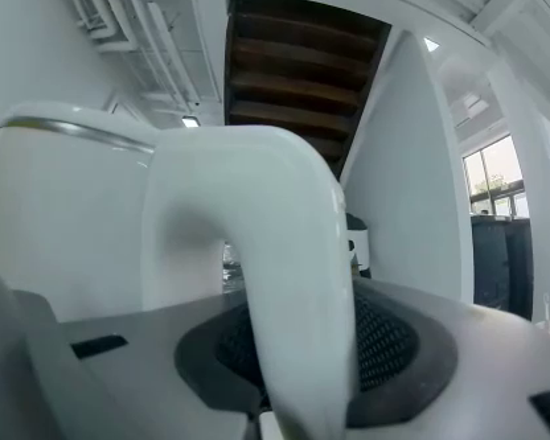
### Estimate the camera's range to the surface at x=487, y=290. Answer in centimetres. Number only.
80.8

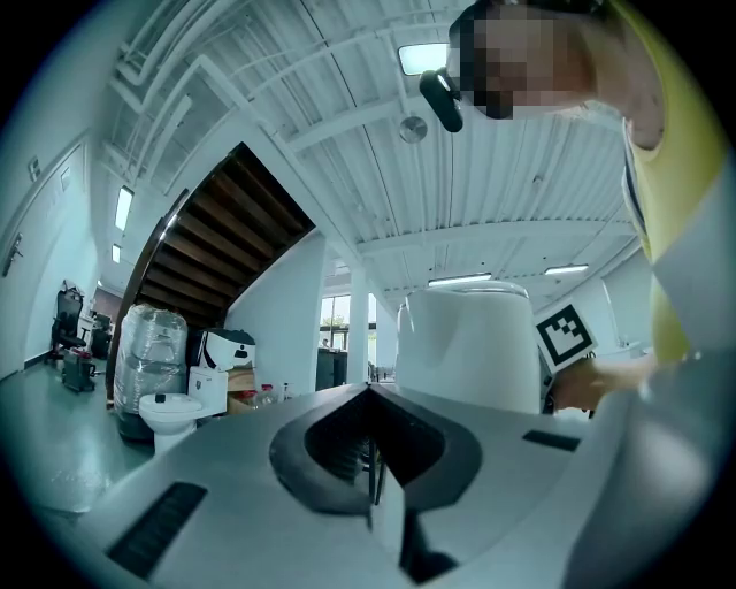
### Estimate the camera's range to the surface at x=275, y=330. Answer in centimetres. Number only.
193.3

